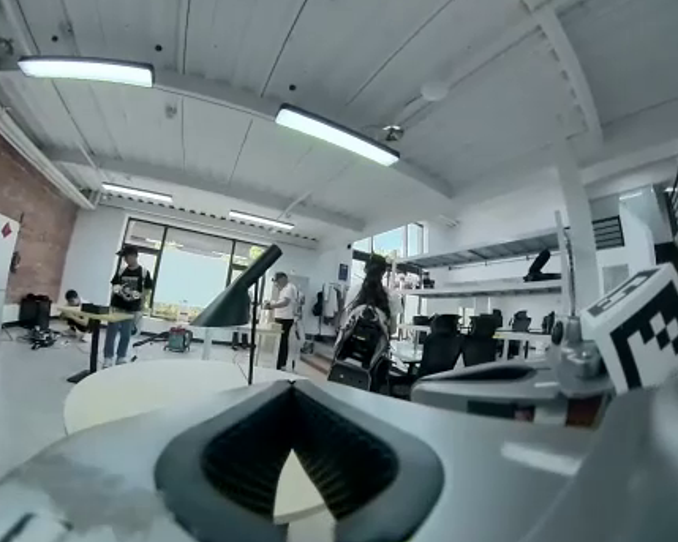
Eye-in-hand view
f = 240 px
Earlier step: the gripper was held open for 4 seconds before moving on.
Q1. what is distance of the lamp at pixel (242, 291) to the camera
Measure in centimetres. Leave out the unit.
A1. 57

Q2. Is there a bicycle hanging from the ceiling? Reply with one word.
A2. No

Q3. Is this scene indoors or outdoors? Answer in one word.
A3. Indoors

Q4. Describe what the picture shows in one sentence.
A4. A wide-angle view past a gripper shows a bright, open workspace with several people, a round table, a dark lamp, office chairs and large windows.

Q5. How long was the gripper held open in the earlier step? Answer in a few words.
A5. 4 seconds

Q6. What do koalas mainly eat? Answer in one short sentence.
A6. Koalas mainly eat eucalyptus leaves.

